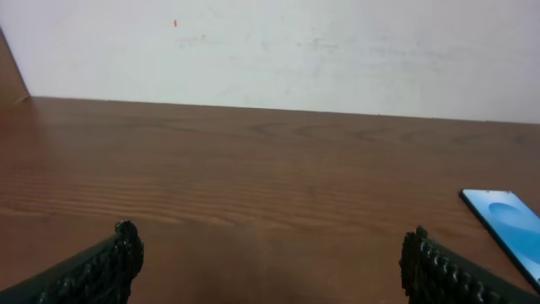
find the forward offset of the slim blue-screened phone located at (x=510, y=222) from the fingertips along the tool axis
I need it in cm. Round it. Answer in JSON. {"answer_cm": 19}
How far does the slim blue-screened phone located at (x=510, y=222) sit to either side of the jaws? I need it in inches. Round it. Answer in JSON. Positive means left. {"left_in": -12}
